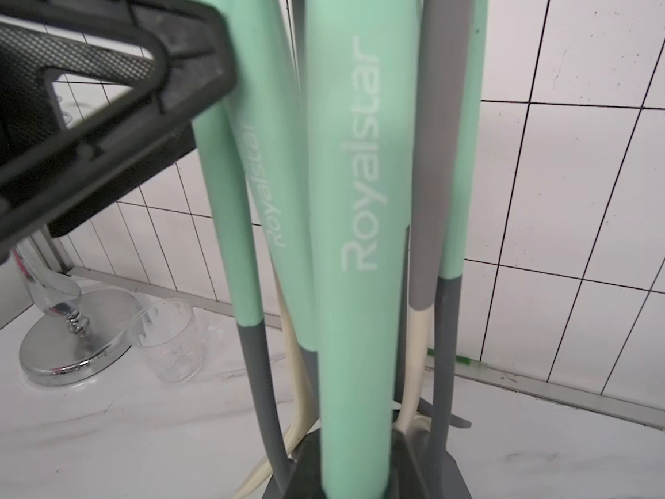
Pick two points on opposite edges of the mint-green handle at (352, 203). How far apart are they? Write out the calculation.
Physical size ≈ 1.7 cm
Endpoints: (310, 203), (409, 203)
Size in the image = 409 - 310 = 99 px
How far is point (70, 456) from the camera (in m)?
0.415
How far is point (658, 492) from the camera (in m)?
0.352
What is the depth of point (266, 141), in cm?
9.0
